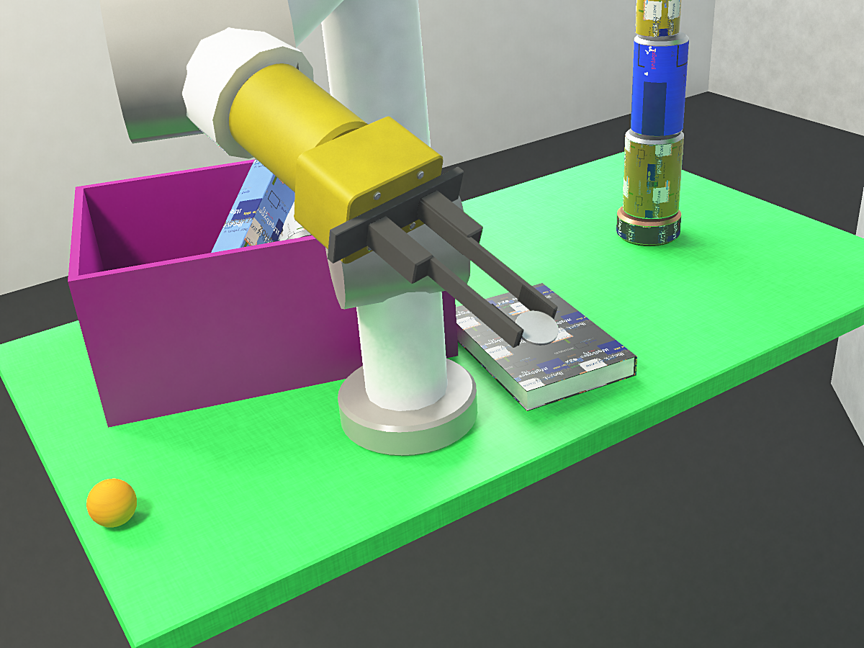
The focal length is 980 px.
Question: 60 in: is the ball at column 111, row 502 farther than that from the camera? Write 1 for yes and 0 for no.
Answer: 0

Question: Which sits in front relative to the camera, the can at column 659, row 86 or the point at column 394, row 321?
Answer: point at column 394, row 321

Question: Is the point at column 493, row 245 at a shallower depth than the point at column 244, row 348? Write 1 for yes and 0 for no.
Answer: 0

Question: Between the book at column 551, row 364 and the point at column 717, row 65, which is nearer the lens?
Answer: book at column 551, row 364

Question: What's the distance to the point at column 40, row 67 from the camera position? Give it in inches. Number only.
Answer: 119.7

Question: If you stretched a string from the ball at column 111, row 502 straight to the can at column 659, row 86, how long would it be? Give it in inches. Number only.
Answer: 31.4

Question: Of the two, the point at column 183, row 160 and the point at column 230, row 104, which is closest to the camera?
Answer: point at column 230, row 104

